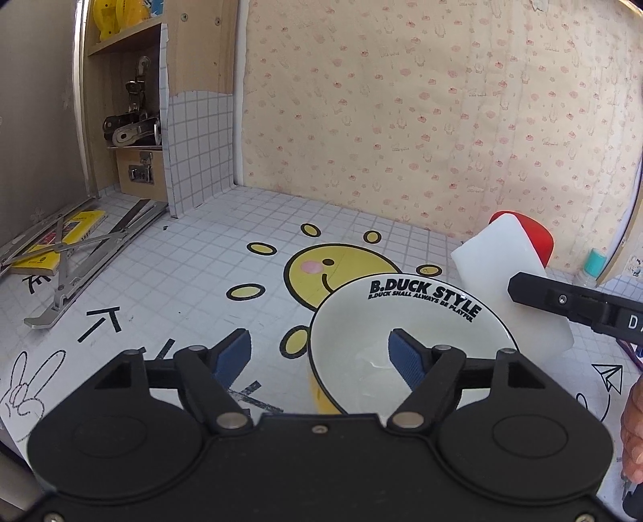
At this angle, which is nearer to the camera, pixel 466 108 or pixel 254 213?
pixel 466 108

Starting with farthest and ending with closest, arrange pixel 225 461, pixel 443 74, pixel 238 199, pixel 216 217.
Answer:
pixel 238 199, pixel 216 217, pixel 443 74, pixel 225 461

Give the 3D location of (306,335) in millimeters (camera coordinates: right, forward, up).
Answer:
(-10, 221, -54)

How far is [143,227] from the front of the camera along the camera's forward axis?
0.321 m

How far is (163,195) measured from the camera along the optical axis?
38.6cm

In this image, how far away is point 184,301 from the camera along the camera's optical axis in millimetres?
235

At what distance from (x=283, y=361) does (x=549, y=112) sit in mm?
397

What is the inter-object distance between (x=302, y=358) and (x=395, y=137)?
0.290 metres

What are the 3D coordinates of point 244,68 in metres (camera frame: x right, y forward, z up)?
(-0.107, 0.352, 0.278)

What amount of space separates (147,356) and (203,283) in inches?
3.60

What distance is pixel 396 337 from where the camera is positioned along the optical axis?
0.125 meters

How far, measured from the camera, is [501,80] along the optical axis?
251mm

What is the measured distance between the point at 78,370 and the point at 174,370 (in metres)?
0.159

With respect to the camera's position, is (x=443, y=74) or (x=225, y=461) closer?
(x=225, y=461)

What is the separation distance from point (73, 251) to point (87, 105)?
0.264 meters

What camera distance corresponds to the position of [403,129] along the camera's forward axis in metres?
0.337

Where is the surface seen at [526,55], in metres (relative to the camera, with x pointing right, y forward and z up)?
(0.240, 0.218, 0.242)

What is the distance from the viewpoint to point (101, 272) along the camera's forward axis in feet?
0.818

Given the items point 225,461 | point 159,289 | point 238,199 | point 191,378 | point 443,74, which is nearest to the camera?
point 225,461

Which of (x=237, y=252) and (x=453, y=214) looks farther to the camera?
(x=453, y=214)

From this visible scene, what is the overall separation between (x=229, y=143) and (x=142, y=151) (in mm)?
134

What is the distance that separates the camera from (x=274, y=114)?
0.380m

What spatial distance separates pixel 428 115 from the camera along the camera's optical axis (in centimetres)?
31.3
